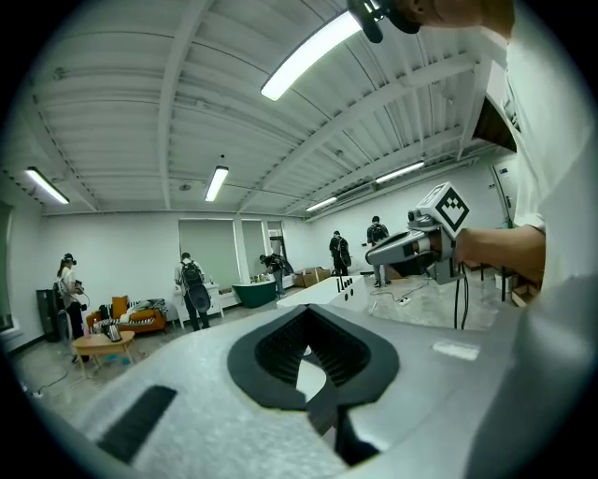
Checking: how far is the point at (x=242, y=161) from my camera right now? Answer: The point at (x=242, y=161) has a depth from the camera of 2.19 metres.
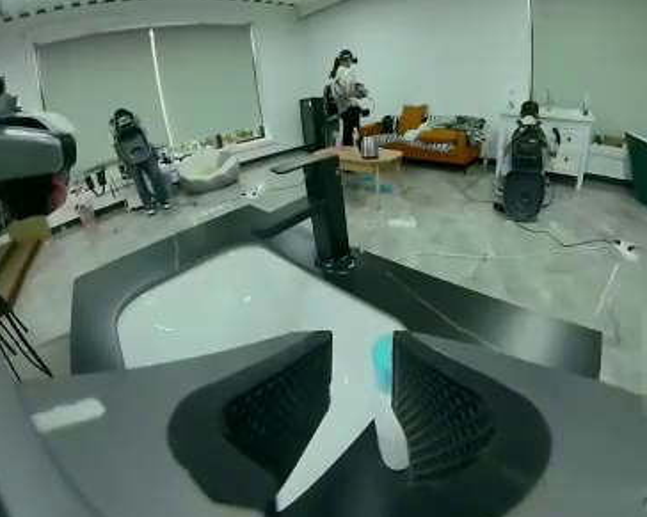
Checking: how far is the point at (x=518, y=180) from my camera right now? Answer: The point at (x=518, y=180) has a depth from the camera of 1.79 metres.
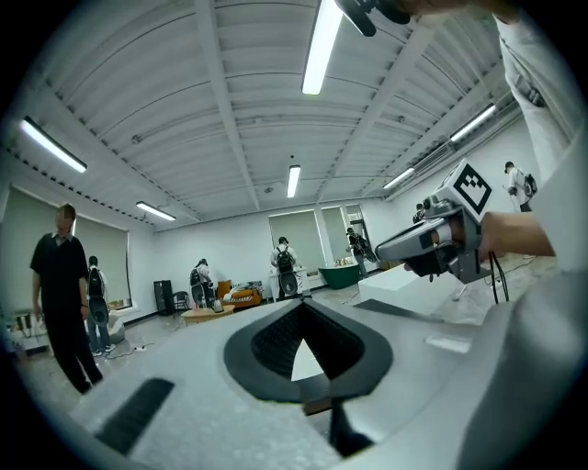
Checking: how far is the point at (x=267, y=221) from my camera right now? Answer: The point at (x=267, y=221) has a depth from the camera of 4.40 metres.
